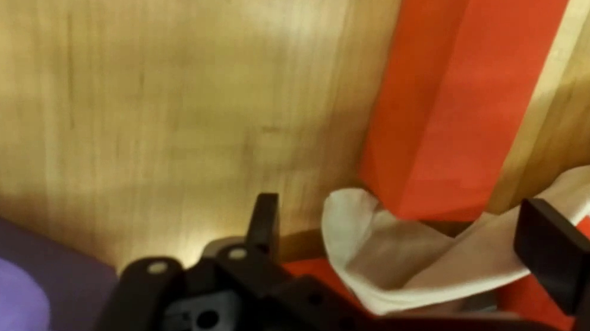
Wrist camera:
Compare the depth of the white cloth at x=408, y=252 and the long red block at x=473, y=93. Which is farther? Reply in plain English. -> As for the white cloth at x=408, y=252 and the long red block at x=473, y=93, the farther away is the white cloth.
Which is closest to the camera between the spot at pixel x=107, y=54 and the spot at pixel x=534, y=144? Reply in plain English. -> Looking at the spot at pixel x=107, y=54 and the spot at pixel x=534, y=144, the camera sits closer to the spot at pixel x=107, y=54.
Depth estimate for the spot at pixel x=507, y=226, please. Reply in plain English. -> The estimated depth of the spot at pixel x=507, y=226 from the camera is 0.173 m.
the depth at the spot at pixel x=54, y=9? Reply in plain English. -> Seen from the camera, the spot at pixel x=54, y=9 lies at a depth of 0.132 m.
